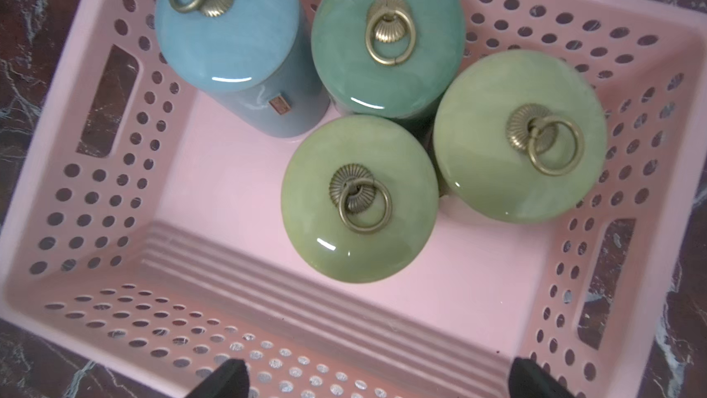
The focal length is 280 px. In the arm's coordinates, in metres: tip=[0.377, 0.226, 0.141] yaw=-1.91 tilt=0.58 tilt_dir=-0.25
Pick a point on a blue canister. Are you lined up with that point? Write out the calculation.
Blue canister: pixel (231, 22)
Spot straight below the gripper: (386, 302)
Offset right in the image: about -0.077 m
Offset up in the image: about 0.144 m
Image right, in the arm's axes = (cos(yaw), sin(yaw)) = (cos(-1.91), sin(-1.91)) = (-0.333, -0.943)
Image up, in the arm's axes = (-sin(yaw), cos(yaw)) = (0.943, -0.333)
Move = offset right * image right + offset up * image up = -0.077 * (-0.333, -0.943) + 0.144 * (0.943, -0.333) = (0.161, 0.025) m
New position = tip + move = (0.377, 0.226) + (0.161, 0.025) = (0.538, 0.251) m
Distance to move = sqrt(0.161^2 + 0.025^2) = 0.163 m
Lined up (within 0.02 m)? 0.163 >= 0.02, so no
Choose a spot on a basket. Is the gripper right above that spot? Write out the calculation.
Basket: pixel (146, 265)
Spot straight below the gripper: (386, 302)
Offset right in the image: about -0.205 m
Offset up in the image: about 0.023 m
Image right, in the arm's axes = (cos(yaw), sin(yaw)) = (cos(-1.91), sin(-1.91)) = (-0.333, -0.943)
Image up, in the arm's axes = (-sin(yaw), cos(yaw)) = (0.943, -0.333)
Move = offset right * image right + offset up * image up = -0.205 * (-0.333, -0.943) + 0.023 * (0.943, -0.333) = (0.090, 0.186) m
New position = tip + move = (0.377, 0.226) + (0.090, 0.186) = (0.467, 0.412) m
Distance to move = sqrt(0.090^2 + 0.186^2) = 0.207 m
Lined up (within 0.02 m)? 0.207 >= 0.02, so no
